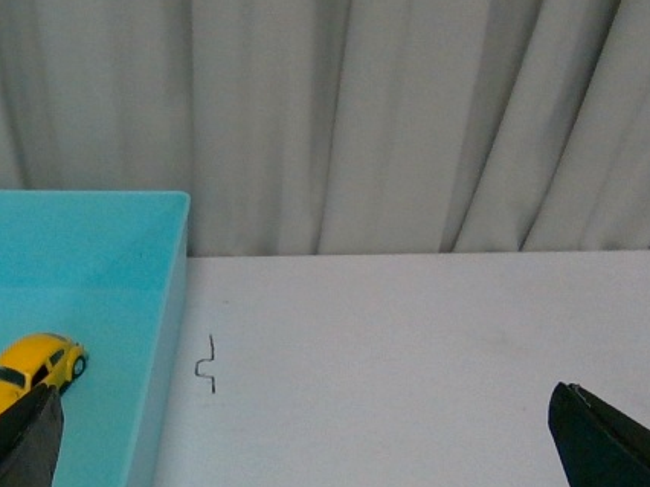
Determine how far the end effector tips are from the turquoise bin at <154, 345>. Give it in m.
About 0.253 meters.
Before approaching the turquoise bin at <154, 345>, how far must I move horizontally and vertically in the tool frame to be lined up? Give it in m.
Left: 0.058 meters / down: 0.145 meters.
